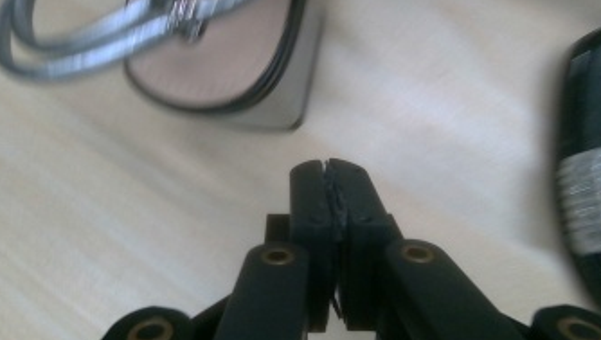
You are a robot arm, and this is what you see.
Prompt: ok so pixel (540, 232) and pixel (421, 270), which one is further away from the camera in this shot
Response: Pixel (540, 232).

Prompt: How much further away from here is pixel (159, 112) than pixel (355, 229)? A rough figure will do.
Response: Approximately 9 cm.

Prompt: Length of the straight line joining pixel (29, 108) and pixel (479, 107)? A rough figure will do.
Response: Approximately 19 cm.

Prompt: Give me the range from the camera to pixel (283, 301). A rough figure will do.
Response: Approximately 6 cm.

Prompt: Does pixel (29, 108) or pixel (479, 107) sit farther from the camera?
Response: Pixel (29, 108).

